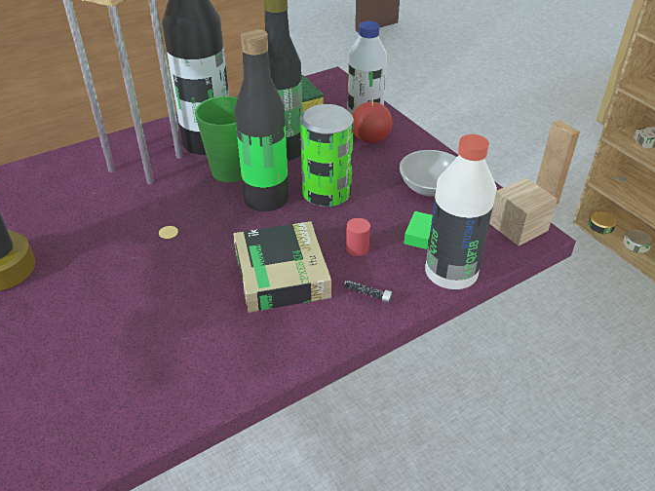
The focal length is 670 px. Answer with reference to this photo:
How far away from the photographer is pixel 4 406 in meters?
0.66

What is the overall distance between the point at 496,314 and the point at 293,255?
4.302 feet

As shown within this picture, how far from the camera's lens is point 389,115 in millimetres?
976

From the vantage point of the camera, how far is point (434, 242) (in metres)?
0.75

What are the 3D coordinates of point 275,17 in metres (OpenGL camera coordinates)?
(-0.065, 0.287, -0.838)

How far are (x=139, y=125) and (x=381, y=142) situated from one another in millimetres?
352

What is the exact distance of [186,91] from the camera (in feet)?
2.98

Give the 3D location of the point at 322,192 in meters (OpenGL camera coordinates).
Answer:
(-0.007, 0.069, -0.867)

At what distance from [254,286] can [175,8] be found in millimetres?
379

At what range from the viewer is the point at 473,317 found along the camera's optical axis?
1.95m

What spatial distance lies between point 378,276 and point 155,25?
41.7 centimetres

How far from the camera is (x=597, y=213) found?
2.23 meters

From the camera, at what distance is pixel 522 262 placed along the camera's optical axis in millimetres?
809

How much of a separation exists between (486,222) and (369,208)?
20.4 centimetres

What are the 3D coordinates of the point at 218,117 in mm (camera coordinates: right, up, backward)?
(-149, 177, -922)

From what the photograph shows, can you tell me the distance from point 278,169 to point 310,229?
0.311 feet

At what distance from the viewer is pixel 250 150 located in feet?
2.69

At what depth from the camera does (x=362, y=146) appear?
1.00m
